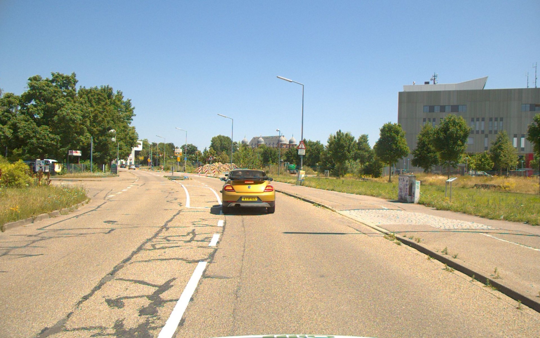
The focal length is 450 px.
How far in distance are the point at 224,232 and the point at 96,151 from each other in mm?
48547

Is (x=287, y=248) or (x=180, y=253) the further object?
(x=287, y=248)

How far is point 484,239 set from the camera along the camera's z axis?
372 inches

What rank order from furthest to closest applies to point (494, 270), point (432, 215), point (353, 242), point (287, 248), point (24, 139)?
1. point (24, 139)
2. point (432, 215)
3. point (353, 242)
4. point (287, 248)
5. point (494, 270)

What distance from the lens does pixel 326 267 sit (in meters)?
7.13

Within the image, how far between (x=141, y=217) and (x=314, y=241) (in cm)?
679

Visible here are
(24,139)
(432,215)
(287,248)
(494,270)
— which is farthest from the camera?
(24,139)

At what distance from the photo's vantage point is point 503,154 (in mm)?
61127

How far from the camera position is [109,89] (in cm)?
7643

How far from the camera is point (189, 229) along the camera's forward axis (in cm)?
1143

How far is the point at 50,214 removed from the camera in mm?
13894

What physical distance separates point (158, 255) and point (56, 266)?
166cm

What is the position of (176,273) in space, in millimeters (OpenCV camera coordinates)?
(-1480, 1529, 6841)

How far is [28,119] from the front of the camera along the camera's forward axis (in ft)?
136

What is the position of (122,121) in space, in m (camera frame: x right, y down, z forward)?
(-24.13, -6.74, 72.07)

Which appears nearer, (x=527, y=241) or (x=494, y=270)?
(x=494, y=270)

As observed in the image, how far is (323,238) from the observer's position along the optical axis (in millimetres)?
10106

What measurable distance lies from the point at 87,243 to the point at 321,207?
1014 cm

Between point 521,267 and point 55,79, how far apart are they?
46.7 meters

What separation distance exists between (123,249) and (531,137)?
3133cm

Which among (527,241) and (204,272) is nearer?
(204,272)

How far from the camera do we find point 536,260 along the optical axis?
727cm

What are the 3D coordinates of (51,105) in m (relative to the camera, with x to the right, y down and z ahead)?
(-21.19, -5.46, 43.06)
